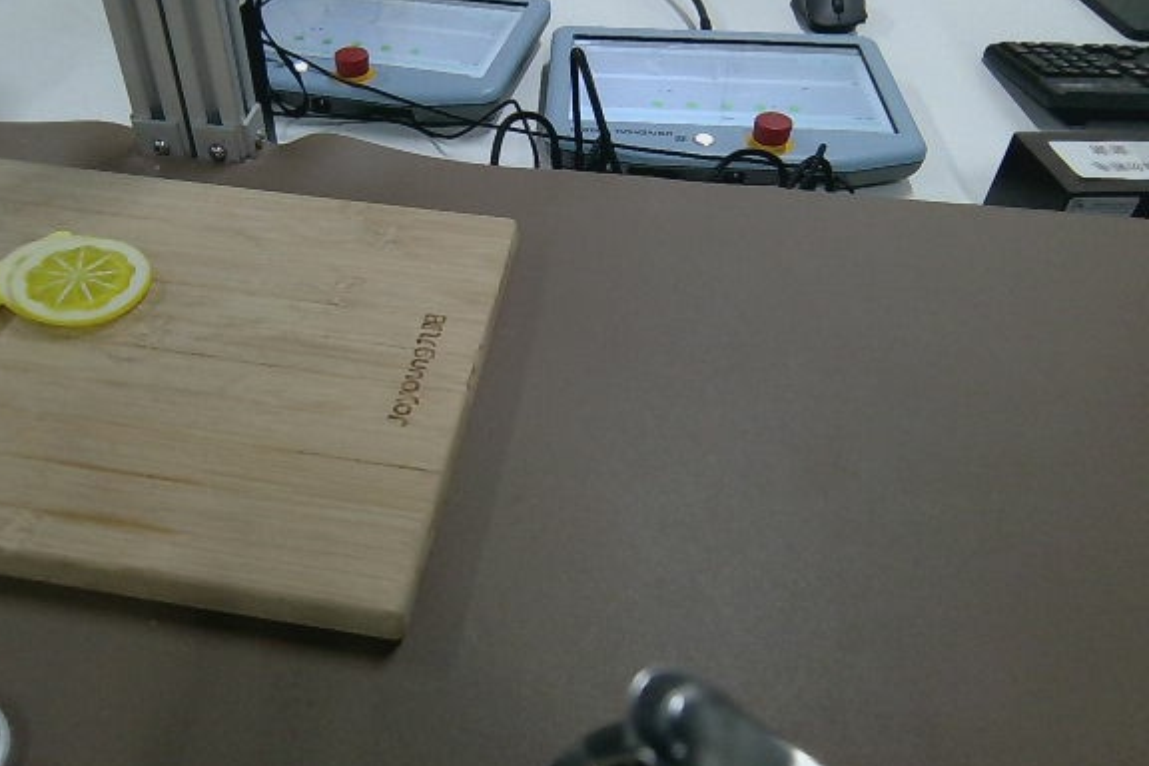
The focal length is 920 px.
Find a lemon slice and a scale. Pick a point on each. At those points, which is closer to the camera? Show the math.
Lemon slice: pixel (60, 280), depth ≈ 41.7 cm
Scale: pixel (685, 94), depth ≈ 77.5 cm
Depths: 41.7 < 77.5
Closer to the camera: lemon slice
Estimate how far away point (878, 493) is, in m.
0.372
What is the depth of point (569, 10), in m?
0.975
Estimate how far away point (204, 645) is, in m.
0.317
